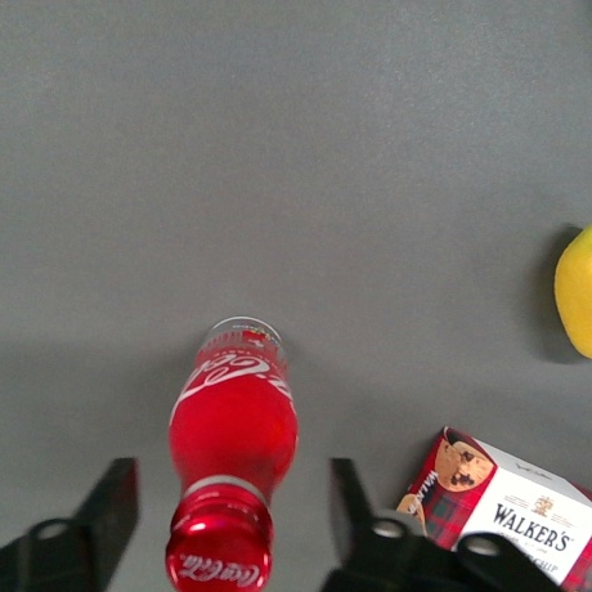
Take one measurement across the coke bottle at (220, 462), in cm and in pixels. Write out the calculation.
True size ≈ 4.3 cm
Endpoints: (174, 462), (289, 464)
Size in pixels = √((289 - 174)² + (464 - 462)²) = 115 px
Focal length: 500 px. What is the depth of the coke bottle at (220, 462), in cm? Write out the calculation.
Depth = focal length · true size / size in pixels = 500 · 4.3 / 115 = 18.7 cm
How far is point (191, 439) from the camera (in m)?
0.182
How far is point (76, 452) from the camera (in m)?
0.316
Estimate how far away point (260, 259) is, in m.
0.296
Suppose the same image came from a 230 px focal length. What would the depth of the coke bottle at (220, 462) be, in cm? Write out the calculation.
Depth = focal length · true size / size in pixels = 230 · 4.3 / 115 = 8.6 cm
